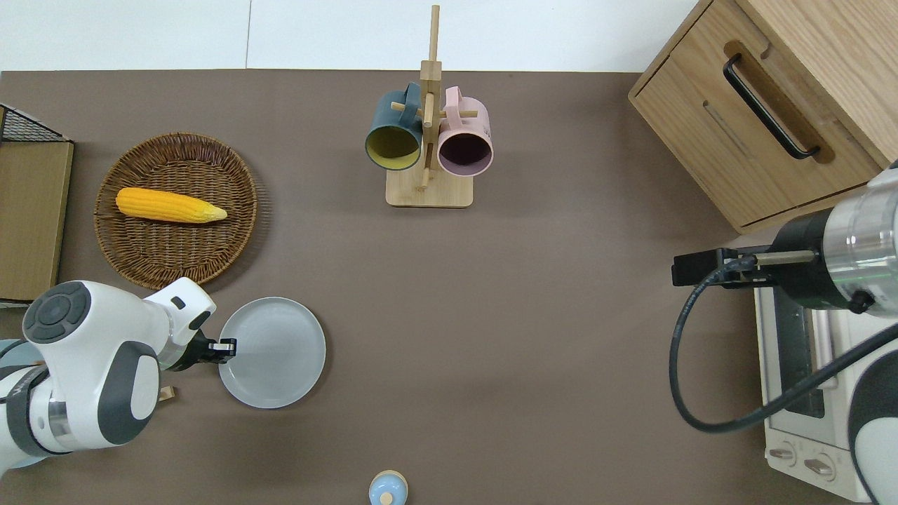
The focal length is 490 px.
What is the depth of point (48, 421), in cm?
48.6
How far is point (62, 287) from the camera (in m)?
0.505
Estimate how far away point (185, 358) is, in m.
0.673
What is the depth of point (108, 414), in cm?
49.5
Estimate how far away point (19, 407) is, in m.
0.489
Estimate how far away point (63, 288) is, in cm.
50.4
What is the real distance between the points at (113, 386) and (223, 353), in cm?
24.4
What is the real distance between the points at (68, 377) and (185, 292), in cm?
18.2
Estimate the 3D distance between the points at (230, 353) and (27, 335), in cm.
28.0
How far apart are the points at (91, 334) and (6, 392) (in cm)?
10.7
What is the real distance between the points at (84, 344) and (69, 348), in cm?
1.2
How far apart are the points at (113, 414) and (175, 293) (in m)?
0.188
